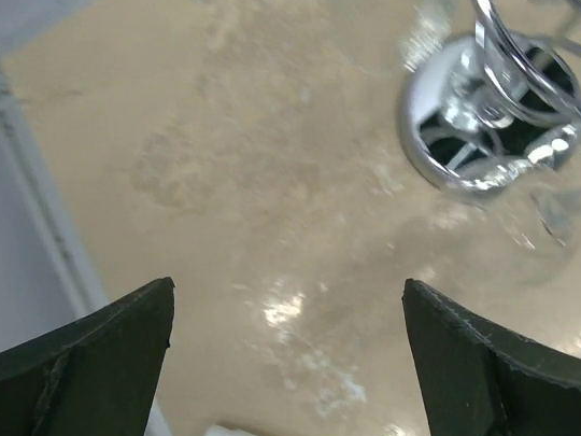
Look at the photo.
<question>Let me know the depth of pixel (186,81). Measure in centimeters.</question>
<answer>about 40.0 cm</answer>
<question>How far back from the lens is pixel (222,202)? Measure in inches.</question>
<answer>about 14.8 in</answer>
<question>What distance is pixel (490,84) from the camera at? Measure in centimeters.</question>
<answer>about 33.3 cm</answer>
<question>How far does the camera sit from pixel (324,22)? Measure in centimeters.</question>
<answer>about 38.7 cm</answer>
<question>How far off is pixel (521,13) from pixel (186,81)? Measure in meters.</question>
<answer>about 0.309 m</answer>
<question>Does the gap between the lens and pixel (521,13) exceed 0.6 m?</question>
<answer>no</answer>
